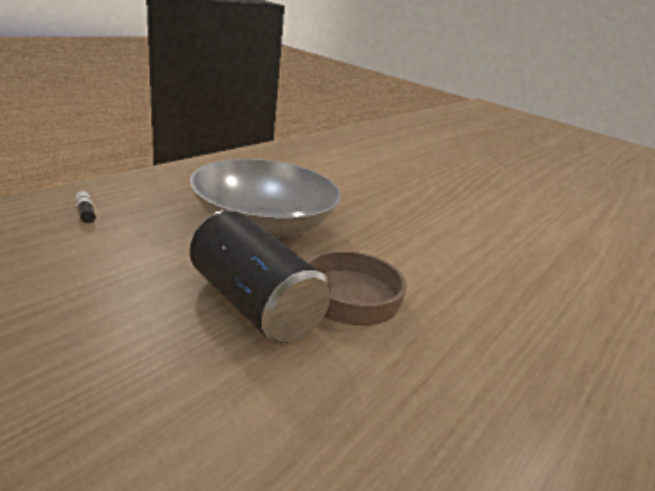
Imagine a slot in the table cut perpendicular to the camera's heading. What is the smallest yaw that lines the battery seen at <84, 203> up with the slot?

63°

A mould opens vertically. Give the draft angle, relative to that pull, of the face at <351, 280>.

88°

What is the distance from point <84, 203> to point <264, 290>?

11 inches

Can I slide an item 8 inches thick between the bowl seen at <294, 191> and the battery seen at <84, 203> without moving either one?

no

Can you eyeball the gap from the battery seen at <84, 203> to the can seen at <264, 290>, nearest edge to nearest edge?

6 inches

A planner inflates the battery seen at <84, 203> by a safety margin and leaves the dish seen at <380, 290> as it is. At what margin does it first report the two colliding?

9 inches

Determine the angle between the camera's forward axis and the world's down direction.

63°

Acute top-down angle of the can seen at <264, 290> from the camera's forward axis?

43°

